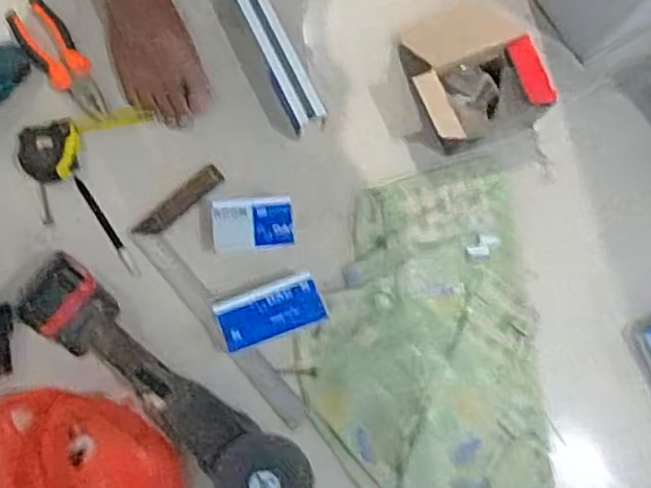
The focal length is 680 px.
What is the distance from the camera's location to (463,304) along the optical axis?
81.1 cm

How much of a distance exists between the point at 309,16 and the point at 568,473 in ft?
2.04

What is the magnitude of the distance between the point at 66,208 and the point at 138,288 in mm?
132

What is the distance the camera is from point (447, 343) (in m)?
0.80

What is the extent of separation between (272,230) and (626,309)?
0.42 metres

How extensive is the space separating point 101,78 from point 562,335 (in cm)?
63.8

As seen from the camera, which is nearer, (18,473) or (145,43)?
(18,473)

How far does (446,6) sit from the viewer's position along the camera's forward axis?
88.4 centimetres

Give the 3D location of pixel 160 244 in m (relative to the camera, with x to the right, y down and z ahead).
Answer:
(-0.203, -0.001, 0.808)

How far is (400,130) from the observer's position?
857mm

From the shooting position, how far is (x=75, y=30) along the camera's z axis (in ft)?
2.71

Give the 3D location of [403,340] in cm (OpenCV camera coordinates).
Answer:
(8.5, 10.9, 79.9)

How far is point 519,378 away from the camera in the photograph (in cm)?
80.6

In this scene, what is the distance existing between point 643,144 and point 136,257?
0.63 m

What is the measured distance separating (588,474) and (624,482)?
0.04 meters

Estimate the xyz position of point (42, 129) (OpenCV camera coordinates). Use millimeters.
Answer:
(-345, -139, 789)

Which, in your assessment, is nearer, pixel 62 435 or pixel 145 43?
pixel 62 435

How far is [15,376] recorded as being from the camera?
0.74 m

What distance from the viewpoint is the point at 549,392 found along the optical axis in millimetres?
825

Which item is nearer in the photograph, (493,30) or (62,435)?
(62,435)

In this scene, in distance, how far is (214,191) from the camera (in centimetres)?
81.6
